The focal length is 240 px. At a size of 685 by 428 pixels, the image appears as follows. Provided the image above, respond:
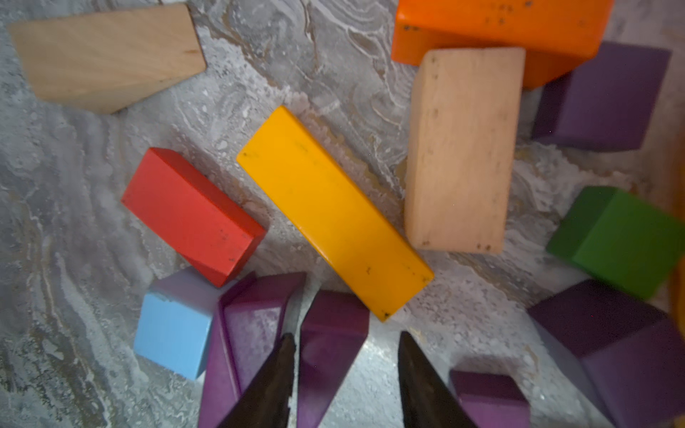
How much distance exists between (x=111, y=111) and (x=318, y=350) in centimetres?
14.5

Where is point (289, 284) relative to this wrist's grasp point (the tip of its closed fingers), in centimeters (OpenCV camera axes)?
(-2.4, -2.0, 1.1)

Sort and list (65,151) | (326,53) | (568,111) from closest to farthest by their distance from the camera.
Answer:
1. (568,111)
2. (326,53)
3. (65,151)

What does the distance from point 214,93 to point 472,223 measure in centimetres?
12.3

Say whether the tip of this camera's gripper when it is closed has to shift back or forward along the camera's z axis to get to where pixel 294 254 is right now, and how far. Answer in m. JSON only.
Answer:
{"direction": "forward", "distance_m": 0.023}

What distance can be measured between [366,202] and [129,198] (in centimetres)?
10.8

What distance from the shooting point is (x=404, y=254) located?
9.6 centimetres

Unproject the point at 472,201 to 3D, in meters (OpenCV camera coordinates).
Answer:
(0.042, -0.003, 0.077)

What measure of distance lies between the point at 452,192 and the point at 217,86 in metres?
0.11

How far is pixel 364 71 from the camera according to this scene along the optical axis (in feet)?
0.34

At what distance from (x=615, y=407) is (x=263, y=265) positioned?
5.55 inches

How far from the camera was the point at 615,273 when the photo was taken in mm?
88

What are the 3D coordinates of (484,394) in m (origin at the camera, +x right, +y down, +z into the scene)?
(0.060, 0.073, 0.102)

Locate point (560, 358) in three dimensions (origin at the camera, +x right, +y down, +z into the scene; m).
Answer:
(0.089, 0.057, 0.099)

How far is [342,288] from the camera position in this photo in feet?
0.38

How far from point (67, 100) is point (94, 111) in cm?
1.3

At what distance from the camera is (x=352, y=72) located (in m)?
0.10

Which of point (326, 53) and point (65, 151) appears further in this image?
point (65, 151)

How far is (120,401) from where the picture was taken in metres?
0.14

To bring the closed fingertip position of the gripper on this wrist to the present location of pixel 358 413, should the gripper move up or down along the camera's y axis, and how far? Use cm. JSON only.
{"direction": "down", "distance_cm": 4.8}

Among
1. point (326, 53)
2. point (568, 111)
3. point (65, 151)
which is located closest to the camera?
point (568, 111)

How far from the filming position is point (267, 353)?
0.307 feet

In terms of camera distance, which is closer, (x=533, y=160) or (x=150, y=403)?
(x=533, y=160)

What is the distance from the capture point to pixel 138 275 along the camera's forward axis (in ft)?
0.43

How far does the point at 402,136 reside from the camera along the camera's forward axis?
10.6 centimetres

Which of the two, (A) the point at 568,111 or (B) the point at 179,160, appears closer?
(A) the point at 568,111

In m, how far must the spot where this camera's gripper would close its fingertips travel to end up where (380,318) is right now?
0.02
